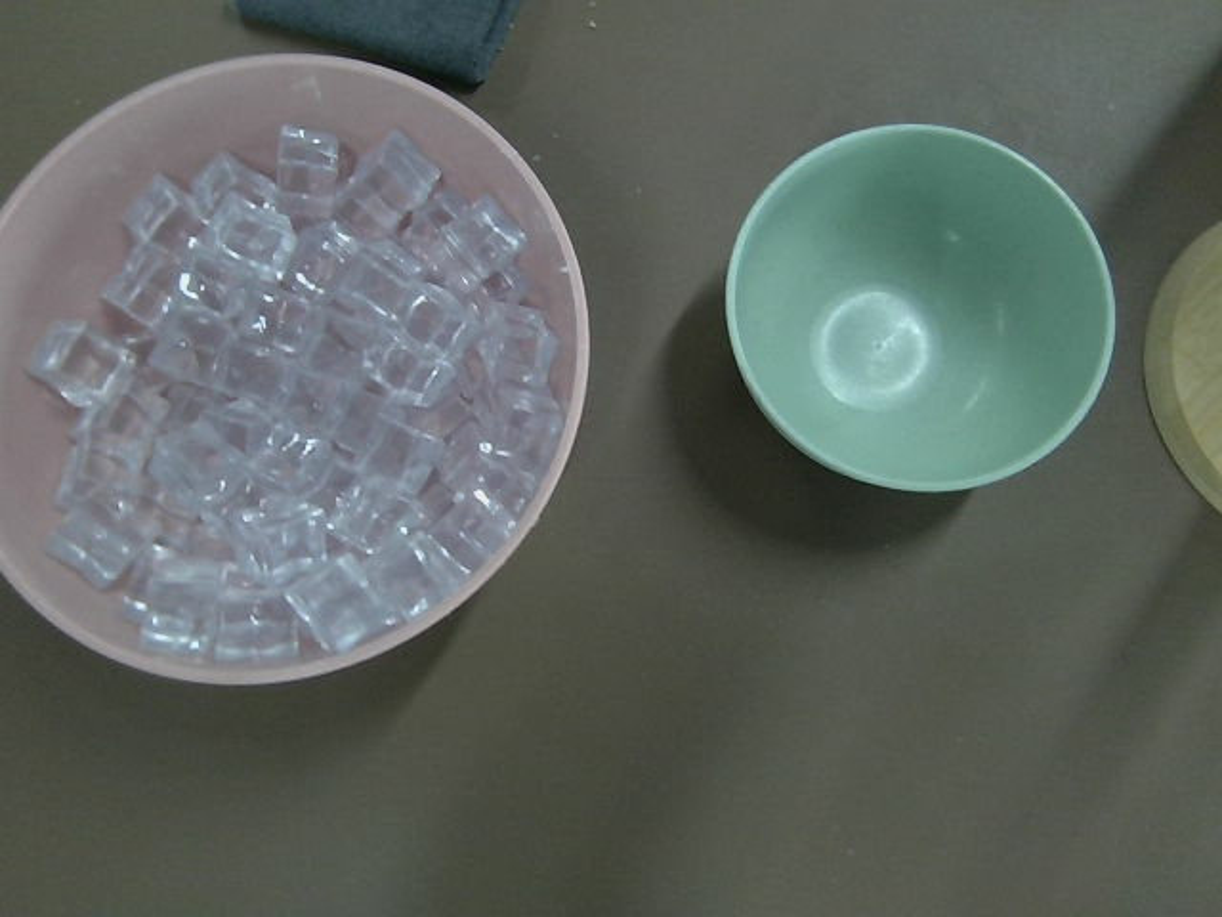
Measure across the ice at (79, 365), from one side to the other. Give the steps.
Real span ≈ 2.5 cm
Edge pixels: (60, 393), (102, 334)
Apparent span = √((102 − 60)² + (393 − 334)²) = 72 px
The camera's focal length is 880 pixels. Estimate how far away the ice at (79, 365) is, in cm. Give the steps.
Depth = focal length × real span ÷ apparent span = 880 × 2.5 ÷ 72 = 30.6 cm
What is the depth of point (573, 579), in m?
0.349
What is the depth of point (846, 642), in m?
0.343
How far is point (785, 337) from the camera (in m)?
0.347
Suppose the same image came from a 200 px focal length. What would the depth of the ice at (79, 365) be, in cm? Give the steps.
Depth = focal length × real span ÷ apparent span = 200 × 2.5 ÷ 72 = 6.9 cm
